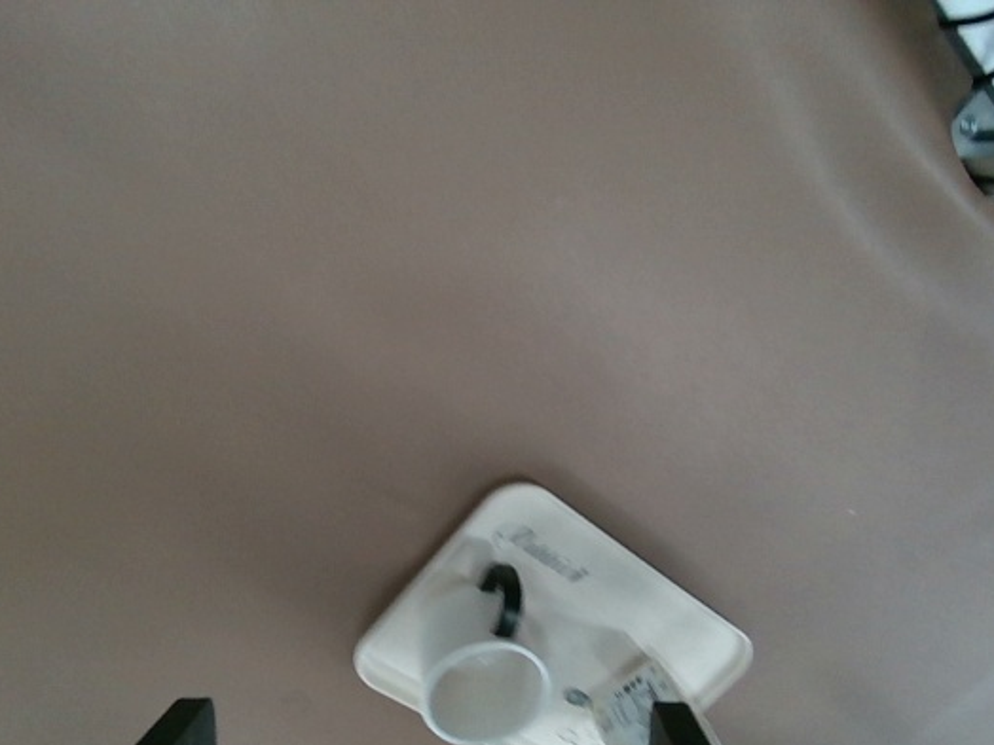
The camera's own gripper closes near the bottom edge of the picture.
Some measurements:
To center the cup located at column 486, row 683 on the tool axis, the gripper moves 1.6cm right and 14.3cm down.
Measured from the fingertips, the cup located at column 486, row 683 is 41.9cm away.
